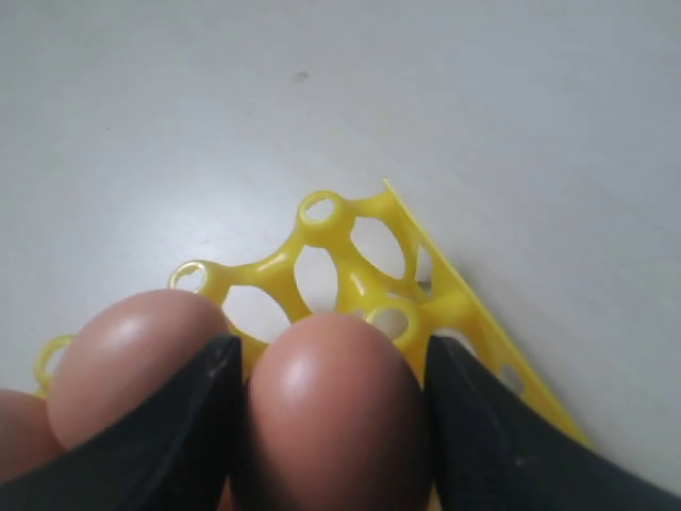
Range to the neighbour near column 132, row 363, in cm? Approximately 13.2 centimeters
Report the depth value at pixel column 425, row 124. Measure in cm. Approximately 24.1 centimeters
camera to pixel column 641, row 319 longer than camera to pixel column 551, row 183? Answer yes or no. No
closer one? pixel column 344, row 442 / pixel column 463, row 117 Pixel column 344, row 442
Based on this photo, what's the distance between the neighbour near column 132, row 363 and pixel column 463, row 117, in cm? Approximately 17.2 centimeters
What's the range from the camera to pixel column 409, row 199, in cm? Approximately 22.3 centimeters
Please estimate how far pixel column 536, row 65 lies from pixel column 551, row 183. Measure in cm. Approximately 6.6 centimeters
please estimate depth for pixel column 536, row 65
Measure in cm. Approximately 24.1 centimeters
